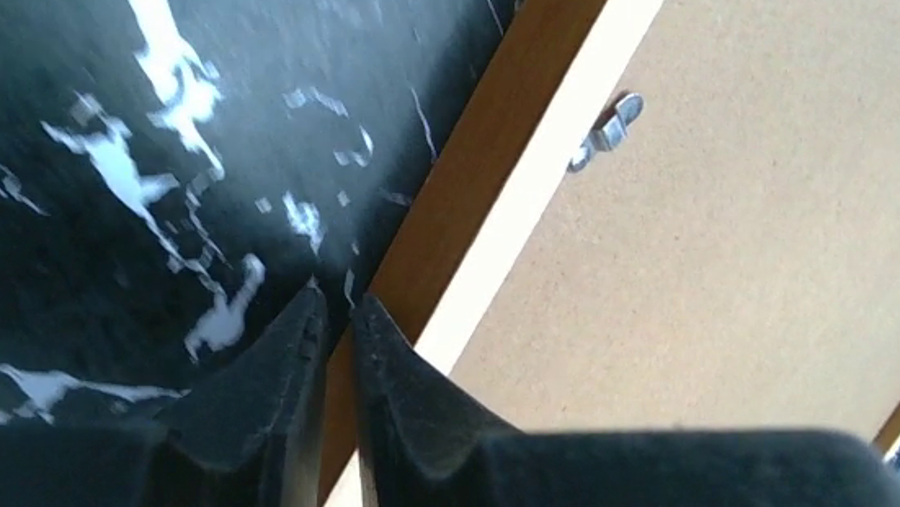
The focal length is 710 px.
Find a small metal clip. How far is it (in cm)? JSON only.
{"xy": [616, 128], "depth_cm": 16.8}
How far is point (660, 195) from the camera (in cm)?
19.5
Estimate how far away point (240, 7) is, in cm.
11.5
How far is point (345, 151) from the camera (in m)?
0.138
